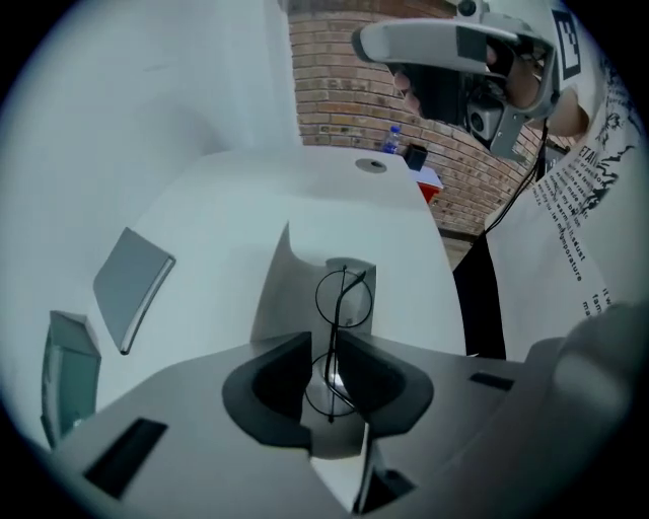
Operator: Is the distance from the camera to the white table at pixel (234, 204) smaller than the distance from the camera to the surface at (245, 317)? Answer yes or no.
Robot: no
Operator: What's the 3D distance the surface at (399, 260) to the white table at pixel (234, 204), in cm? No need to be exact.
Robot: 27 cm
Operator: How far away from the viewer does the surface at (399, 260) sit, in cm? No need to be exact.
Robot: 18 cm
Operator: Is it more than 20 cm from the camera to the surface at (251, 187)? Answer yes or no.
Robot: yes
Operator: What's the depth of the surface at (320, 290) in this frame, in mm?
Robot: 164 mm
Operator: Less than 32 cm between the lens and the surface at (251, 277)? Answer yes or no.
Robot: yes
